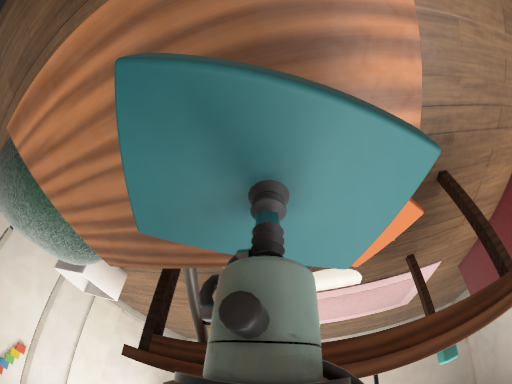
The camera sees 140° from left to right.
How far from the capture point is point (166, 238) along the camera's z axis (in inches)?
6.31

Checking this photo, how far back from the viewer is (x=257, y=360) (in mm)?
42

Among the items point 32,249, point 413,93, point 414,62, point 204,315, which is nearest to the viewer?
point 204,315

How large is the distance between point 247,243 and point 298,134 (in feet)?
0.304

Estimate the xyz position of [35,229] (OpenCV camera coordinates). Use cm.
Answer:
(-88.9, 15.1, 49.5)

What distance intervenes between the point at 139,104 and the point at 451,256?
245.1cm

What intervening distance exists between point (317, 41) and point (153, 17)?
0.175 metres

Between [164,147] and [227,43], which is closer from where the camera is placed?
[164,147]

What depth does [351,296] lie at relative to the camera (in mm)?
1682

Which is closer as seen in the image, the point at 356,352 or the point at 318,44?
the point at 318,44

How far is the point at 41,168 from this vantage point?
28.3 cm

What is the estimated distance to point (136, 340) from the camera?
98.60 inches

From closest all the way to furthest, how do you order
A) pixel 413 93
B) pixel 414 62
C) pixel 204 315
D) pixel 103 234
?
1. pixel 204 315
2. pixel 414 62
3. pixel 413 93
4. pixel 103 234

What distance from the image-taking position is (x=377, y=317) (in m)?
2.353

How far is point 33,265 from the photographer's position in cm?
128.8

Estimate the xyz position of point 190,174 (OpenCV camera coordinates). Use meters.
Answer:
(-0.038, -0.010, 0.118)

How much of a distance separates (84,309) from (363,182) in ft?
11.015

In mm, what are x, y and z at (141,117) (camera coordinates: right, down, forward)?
(-61, -40, 95)

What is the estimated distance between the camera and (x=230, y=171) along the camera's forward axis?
115 mm

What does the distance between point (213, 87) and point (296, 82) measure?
0.124ft

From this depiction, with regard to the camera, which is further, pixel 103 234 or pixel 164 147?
pixel 103 234

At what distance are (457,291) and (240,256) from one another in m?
4.411

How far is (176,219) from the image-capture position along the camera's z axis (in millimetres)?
144
